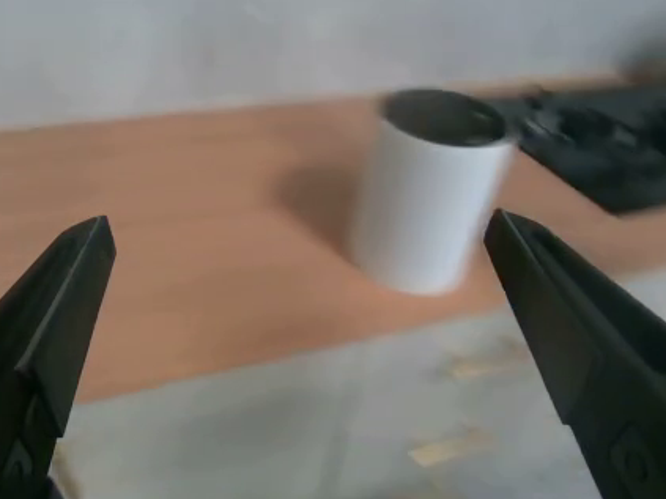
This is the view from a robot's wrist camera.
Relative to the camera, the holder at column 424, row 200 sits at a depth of 0.536 m.
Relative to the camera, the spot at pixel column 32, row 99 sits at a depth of 0.816 m.
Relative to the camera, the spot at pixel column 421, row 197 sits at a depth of 0.536 m.
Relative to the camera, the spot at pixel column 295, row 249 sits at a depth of 0.651 m.
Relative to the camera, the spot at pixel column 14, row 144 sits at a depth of 0.753 m.
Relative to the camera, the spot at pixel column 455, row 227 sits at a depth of 0.555 m.
